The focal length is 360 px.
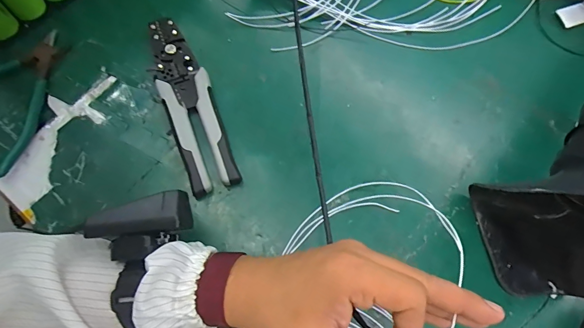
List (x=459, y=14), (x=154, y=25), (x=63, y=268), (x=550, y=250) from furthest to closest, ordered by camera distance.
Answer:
(x=459, y=14), (x=154, y=25), (x=550, y=250), (x=63, y=268)

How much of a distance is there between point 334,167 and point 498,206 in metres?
0.16

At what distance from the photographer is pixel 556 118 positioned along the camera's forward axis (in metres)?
0.39

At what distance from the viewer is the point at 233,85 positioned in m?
0.38

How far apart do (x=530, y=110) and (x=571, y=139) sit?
0.10m

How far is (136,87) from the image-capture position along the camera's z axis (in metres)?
0.38

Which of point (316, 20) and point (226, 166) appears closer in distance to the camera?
point (226, 166)

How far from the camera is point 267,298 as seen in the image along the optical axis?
0.737 ft

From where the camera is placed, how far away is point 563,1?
1.443ft

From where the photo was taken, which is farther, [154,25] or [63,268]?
[154,25]

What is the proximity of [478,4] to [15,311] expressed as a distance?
1.756ft

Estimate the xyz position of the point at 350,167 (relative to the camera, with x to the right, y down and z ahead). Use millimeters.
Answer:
(58, 3, 355)

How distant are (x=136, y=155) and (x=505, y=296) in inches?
14.40

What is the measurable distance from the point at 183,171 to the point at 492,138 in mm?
320

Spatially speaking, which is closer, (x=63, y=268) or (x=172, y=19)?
(x=63, y=268)

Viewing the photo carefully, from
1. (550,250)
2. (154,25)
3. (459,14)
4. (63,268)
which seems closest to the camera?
(63,268)

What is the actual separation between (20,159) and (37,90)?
7.3 centimetres

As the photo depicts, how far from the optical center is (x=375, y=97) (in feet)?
1.27

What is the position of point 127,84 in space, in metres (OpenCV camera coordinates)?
(-0.174, -0.084, 0.382)

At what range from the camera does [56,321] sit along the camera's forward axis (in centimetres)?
23.8

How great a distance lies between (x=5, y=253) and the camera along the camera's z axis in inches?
9.72

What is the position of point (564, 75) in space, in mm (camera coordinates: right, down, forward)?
(307, -100, 405)

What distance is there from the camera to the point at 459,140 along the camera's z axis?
1.233 ft
